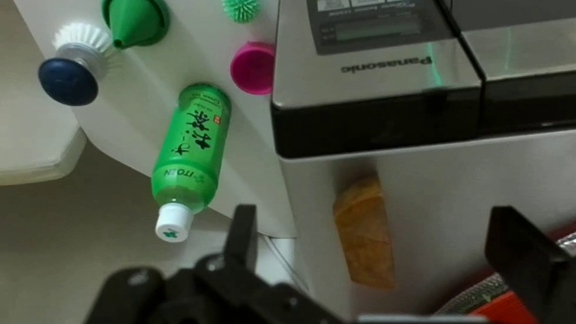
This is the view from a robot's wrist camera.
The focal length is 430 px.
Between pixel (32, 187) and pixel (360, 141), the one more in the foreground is pixel (360, 141).
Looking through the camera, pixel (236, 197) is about 0.676 meters away.
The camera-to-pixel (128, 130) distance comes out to 0.596 meters.
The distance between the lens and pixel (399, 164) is 0.198 meters.
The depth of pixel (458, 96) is 0.177 meters.
